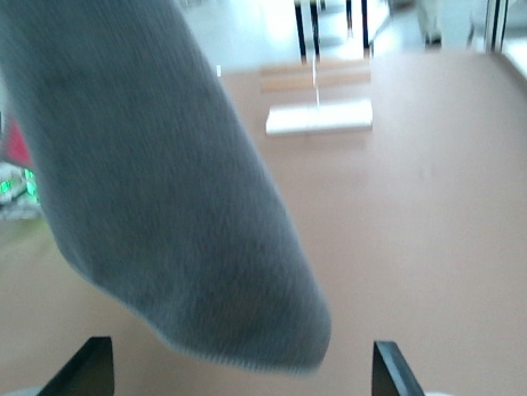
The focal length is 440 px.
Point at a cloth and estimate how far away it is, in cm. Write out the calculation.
Location: (149, 175)
Edge pixels: (39, 183), (226, 96)
Size in pixels = √((226 - 39)² + (183 - 96)²) = 206 px
True size ≈ 7.8 cm
Depth = focal length × true size / size in pixels = 440 × 7.8 / 206 = 16.7 cm
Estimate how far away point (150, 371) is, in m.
0.507
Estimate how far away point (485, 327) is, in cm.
48.8
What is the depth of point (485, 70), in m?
1.091
